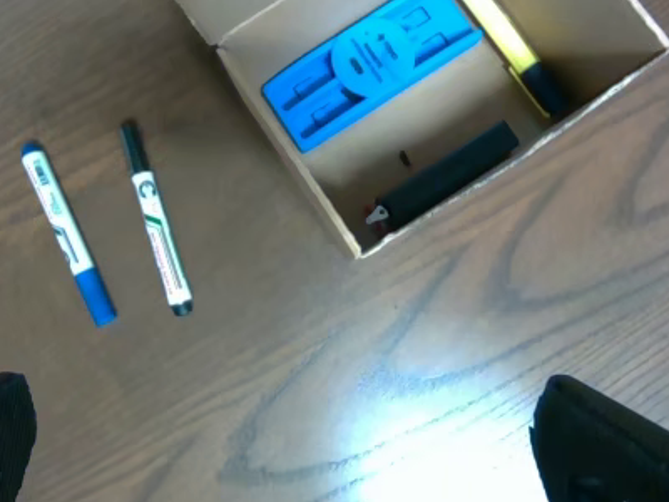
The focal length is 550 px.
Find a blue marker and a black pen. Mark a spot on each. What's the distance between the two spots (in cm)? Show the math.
Blue marker: pixel (34, 159), depth: about 38.0 cm
Black pen: pixel (158, 225), depth: about 36.7 cm
Difference in the image plane: about 10.1 cm
Depth difference = 38.0 - 36.7 = 1.3 cm
Distance = sqrt(difference in the image plane^2 + depth difference^2) = sqrt(10.1^2 + 1.3^2) = 10.2 cm
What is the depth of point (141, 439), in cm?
36.7
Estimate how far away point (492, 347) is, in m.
0.35
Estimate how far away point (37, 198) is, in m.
0.39
